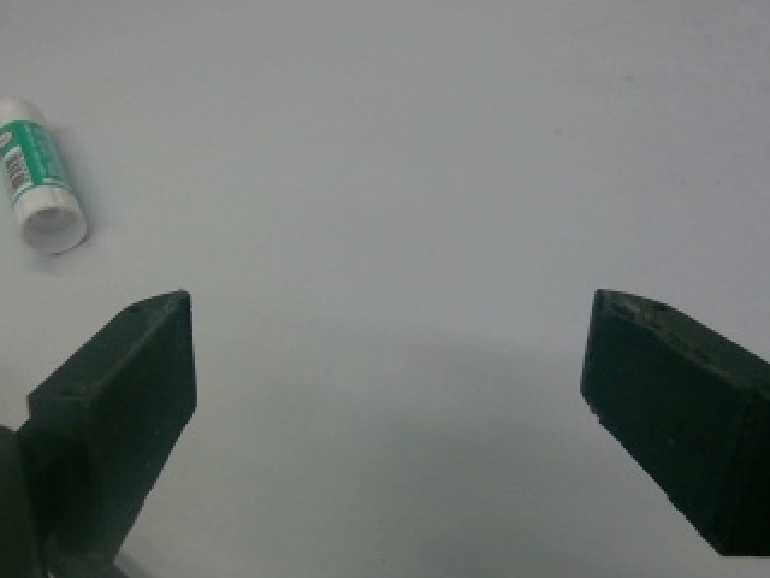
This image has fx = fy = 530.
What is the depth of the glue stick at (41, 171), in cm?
21.9
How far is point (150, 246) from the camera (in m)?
0.218
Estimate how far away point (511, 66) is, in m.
0.257
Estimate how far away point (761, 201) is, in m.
0.188
